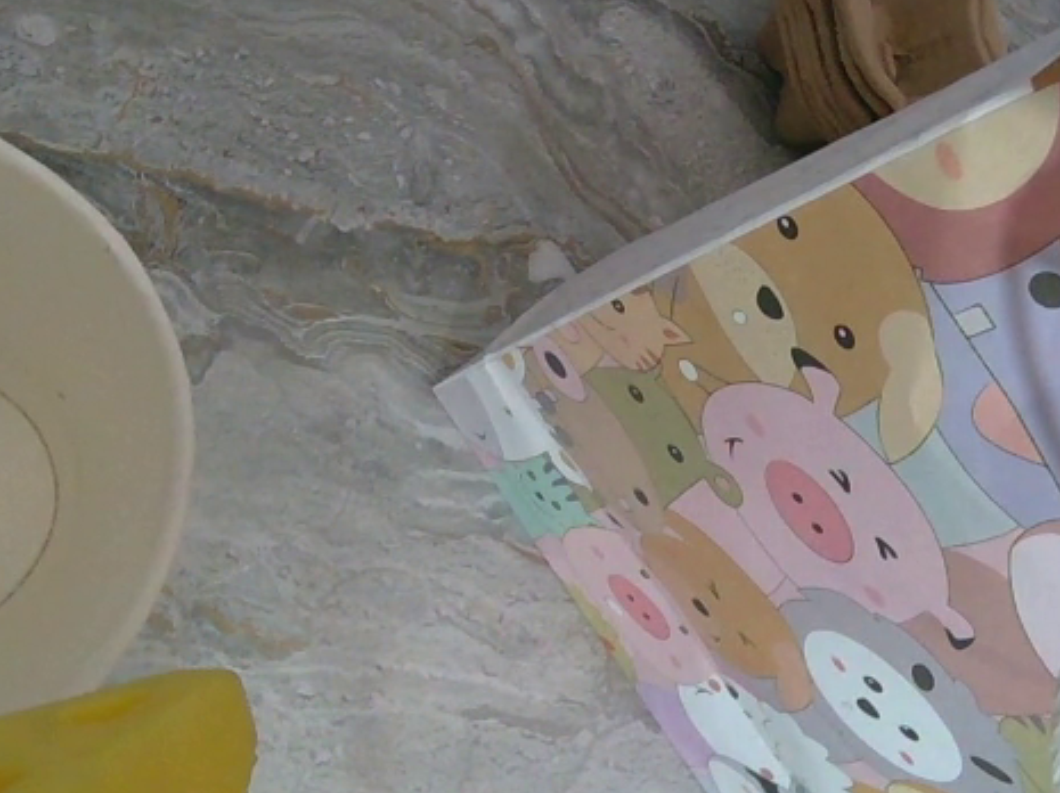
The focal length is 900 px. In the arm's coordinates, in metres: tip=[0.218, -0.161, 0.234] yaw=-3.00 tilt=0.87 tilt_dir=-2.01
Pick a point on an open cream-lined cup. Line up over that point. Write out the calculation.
Open cream-lined cup: pixel (5, 495)
Going straight down, the gripper lands at: (272, 646)
Error right in the picture ≈ -0.070 m
Error up in the picture ≈ 0.034 m
Picture right, in the arm's axes = (cos(yaw), sin(yaw)) = (cos(-3.00), sin(-3.00)) = (-0.990, -0.141)
Picture up, in the arm's axes = (-sin(yaw), cos(yaw)) = (0.141, -0.990)
Move = error right · picture right + error up · picture up = -0.070 · (-0.990, -0.141) + 0.034 · (0.141, -0.990) = (0.074, -0.024) m
Goal = tip + move = (0.218, -0.161) + (0.074, -0.024) = (0.292, -0.185) m
Distance to move = √(0.074² + (-0.024)²) = 0.078 m
Lined up to begin with (within 0.02 m)? 0.078 ≥ 0.02, so no
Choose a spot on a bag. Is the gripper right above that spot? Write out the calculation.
Bag: pixel (871, 522)
Going straight down, the gripper lands at: (272, 646)
Error right in the picture ≈ 0.085 m
Error up in the picture ≈ 0.028 m
Picture right, in the arm's axes = (cos(yaw), sin(yaw)) = (cos(-3.00), sin(-3.00)) = (-0.990, -0.141)
Picture up, in the arm's axes = (-sin(yaw), cos(yaw)) = (0.141, -0.990)
Move = error right · picture right + error up · picture up = 0.085 · (-0.990, -0.141) + 0.028 · (0.141, -0.990) = (-0.080, -0.040) m
Goal = tip + move = (0.218, -0.161) + (-0.080, -0.040) = (0.138, -0.201) m
Distance to move = √((-0.080)² + (-0.040)²) = 0.089 m
Lined up (within 0.02 m)? 0.089 ≥ 0.02, so no
